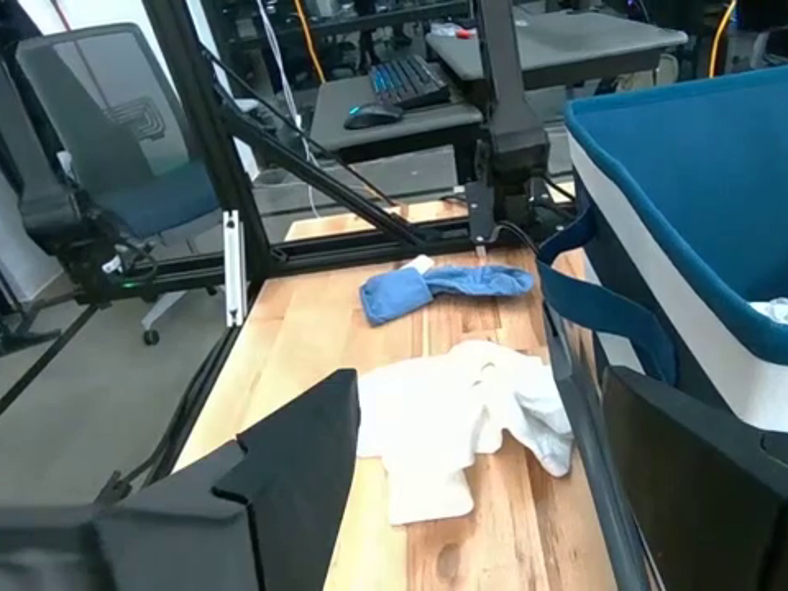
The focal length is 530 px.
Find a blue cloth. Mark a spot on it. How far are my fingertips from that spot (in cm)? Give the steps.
Where the fingertips would meet: pixel (490, 387), depth: about 10.9 cm
Blue cloth: pixel (398, 289), depth: about 67.2 cm
Ahead = object depth - fingertip depth = 67.2 - 10.9 = 56.3 cm
Right of the fingertips: about -6.2 cm
Down from the fingertips: about -2.7 cm
Straight-line distance = sqrt(ahead^2 + right^2 + down^2) = sqrt(56.3^2 + (-6.2)^2 + (-2.7)^2) = 56.7 cm
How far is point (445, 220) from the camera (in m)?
0.820
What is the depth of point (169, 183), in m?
2.813
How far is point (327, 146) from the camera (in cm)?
116.7
